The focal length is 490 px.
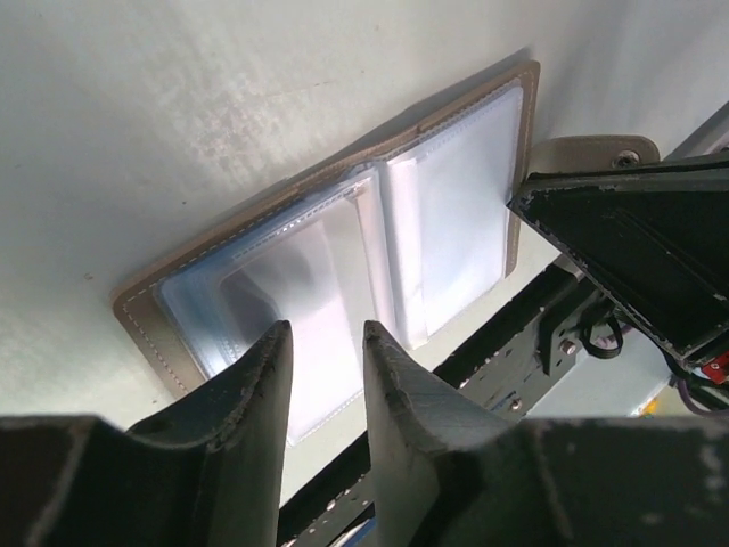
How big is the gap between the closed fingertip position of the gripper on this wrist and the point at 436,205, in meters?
0.065

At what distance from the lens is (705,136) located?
1.082 ft

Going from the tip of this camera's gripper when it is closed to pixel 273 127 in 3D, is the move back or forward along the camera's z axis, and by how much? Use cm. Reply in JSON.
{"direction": "back", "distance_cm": 2.4}

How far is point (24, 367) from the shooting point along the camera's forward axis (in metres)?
0.114

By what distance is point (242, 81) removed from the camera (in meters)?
0.114

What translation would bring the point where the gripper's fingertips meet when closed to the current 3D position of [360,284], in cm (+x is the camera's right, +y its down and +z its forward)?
(1.0, -1.4, 3.0)

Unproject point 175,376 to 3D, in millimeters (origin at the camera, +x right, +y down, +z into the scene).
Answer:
(-58, 31, 145)

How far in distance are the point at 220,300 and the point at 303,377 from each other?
57 mm

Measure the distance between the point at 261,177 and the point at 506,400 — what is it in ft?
0.865

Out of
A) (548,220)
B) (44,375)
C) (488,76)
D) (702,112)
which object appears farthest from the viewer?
(702,112)

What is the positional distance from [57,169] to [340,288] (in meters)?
0.097

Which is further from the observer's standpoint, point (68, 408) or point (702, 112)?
point (702, 112)

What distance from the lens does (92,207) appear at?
0.347 feet

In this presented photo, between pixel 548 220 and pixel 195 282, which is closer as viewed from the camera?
pixel 195 282

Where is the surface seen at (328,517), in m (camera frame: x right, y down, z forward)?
(-0.020, 0.135, 0.267)

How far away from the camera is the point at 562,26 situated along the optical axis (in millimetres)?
179

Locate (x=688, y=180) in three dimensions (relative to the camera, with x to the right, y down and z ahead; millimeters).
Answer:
(105, -30, 165)

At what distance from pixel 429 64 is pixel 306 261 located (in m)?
0.070

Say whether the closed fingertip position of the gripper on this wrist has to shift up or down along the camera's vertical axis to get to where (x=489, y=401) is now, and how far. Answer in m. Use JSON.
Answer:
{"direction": "down", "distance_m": 0.065}

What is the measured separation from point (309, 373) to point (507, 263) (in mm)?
115

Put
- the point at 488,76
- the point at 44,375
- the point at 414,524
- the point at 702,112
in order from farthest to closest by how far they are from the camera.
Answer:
the point at 702,112 > the point at 488,76 > the point at 44,375 > the point at 414,524

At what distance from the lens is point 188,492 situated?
49 mm

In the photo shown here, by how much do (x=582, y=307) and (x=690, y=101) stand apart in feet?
0.428

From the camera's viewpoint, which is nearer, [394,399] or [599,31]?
[394,399]

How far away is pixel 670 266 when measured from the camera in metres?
0.174

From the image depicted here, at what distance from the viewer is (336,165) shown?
0.476 ft

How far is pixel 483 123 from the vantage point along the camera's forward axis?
0.174 metres
